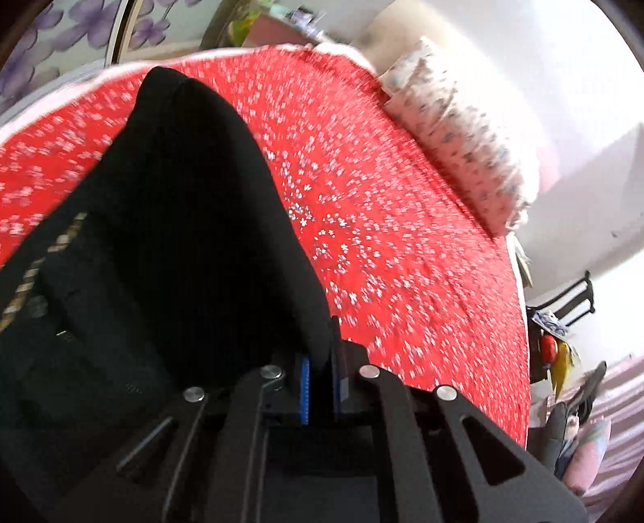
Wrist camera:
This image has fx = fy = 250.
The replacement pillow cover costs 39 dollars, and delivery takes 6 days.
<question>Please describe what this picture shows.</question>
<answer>The picture shows a black garment held up near a dark gripper above a bed with a red, white-patterned cover, with a patterned pillow at the far side and a chair holding various items to the right.</answer>
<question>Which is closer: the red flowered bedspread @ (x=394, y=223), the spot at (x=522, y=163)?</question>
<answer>red flowered bedspread @ (x=394, y=223)</answer>
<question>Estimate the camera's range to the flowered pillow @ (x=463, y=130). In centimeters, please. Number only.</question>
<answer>65.2</answer>
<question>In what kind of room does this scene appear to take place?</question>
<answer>The scene appears to take place in a bedroom.</answer>
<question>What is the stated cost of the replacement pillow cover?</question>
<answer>The replacement pillow cover costs 39 dollars.</answer>
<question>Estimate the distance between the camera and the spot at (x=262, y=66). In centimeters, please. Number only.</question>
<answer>40.9</answer>
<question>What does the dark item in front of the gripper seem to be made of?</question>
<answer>Black fabric</answer>
